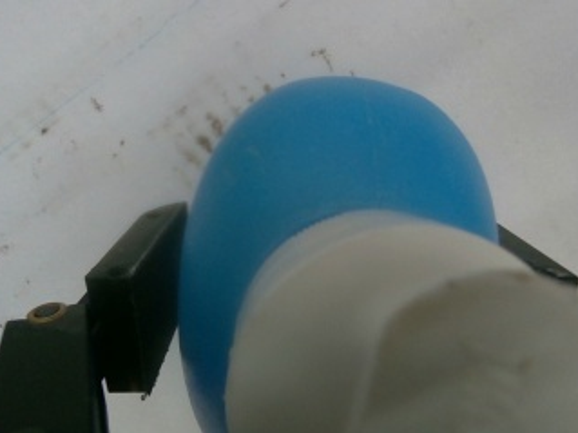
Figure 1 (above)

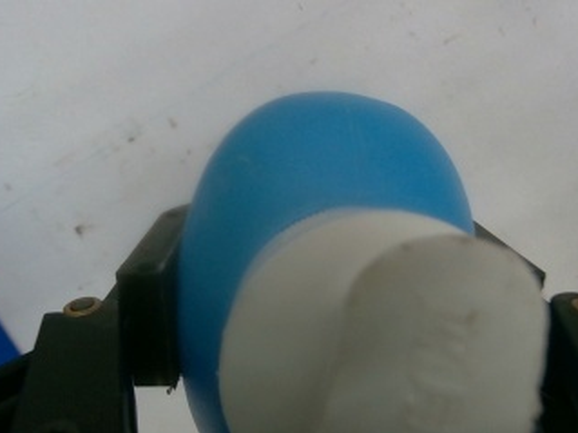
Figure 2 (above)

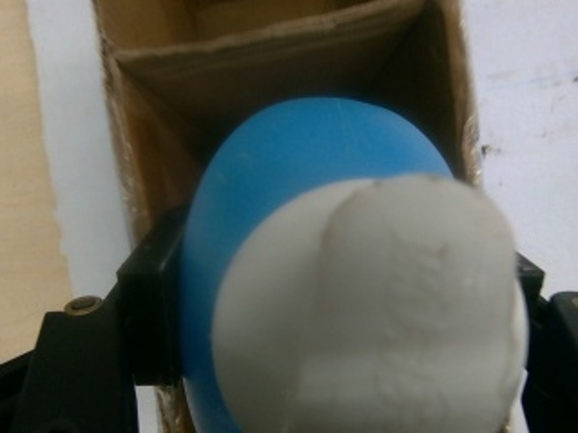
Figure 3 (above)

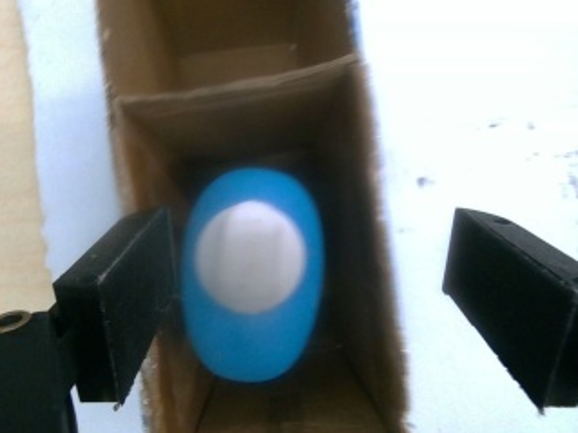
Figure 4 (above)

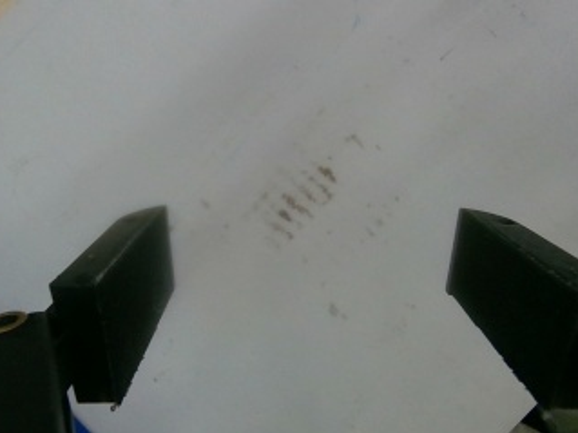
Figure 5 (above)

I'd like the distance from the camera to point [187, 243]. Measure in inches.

11.6

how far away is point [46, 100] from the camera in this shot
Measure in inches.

11.5

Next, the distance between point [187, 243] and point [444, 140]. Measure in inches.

8.3

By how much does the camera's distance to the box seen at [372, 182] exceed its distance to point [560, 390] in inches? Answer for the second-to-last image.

3.1

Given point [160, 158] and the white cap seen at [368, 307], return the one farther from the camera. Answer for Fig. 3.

point [160, 158]

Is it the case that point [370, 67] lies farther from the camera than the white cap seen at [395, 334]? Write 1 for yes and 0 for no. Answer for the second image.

1

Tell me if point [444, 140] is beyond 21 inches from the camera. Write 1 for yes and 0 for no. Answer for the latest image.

0

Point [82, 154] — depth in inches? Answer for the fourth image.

12.4

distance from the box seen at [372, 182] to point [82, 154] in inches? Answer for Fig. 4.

10.3

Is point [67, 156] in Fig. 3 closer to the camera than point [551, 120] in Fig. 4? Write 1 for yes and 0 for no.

1

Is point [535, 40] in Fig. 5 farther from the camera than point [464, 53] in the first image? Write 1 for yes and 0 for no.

1

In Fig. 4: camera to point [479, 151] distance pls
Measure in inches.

12.8

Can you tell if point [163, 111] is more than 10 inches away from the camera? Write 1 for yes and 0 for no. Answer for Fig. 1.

0

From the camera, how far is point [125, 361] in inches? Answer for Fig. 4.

2.9

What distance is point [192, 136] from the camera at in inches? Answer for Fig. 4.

8.0

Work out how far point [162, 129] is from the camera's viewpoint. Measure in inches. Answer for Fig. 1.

8.3

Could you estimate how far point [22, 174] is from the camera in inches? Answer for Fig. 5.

11.4

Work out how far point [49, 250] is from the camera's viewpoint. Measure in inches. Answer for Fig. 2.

10.9

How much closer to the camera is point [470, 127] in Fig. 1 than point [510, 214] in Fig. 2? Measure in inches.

3.7

